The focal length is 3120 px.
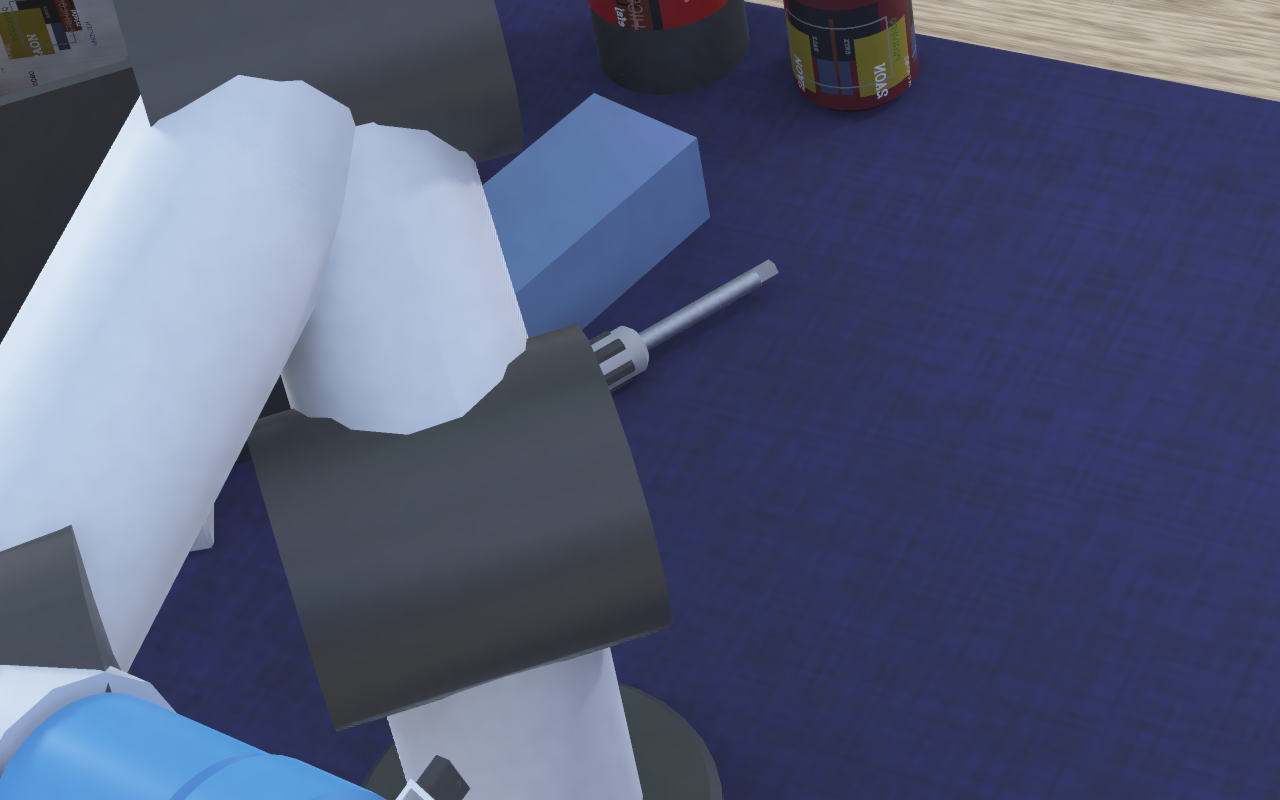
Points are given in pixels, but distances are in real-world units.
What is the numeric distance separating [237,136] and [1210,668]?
456 millimetres

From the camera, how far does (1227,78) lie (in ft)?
7.999

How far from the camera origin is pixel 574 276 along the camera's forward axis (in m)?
1.396

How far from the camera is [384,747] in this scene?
1253 mm

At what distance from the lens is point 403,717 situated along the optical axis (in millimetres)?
1090

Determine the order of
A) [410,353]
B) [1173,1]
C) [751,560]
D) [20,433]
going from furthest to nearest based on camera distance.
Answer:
[1173,1], [751,560], [410,353], [20,433]

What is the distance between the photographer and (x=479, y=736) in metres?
1.078

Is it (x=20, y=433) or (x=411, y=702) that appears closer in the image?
(x=20, y=433)

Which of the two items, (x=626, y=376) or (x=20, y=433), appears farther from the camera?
(x=626, y=376)

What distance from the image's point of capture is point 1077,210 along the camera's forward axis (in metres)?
1.427

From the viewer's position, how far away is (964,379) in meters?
1.358

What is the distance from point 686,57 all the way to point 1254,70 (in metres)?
1.035

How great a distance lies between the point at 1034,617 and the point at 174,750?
485mm

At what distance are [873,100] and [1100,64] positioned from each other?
1022 millimetres

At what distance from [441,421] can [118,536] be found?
12.4 cm

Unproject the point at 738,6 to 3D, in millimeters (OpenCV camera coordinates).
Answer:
(48, -192, 1525)

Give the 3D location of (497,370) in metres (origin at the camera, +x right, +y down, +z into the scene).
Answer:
(-0.047, -0.010, 1.037)

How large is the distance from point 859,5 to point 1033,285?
0.529ft

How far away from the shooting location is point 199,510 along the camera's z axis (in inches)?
38.84

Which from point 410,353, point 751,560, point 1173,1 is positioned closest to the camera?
point 410,353

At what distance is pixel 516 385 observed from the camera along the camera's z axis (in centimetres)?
103.4

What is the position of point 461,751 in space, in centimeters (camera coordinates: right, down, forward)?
(-6.2, 12.2, 108.5)
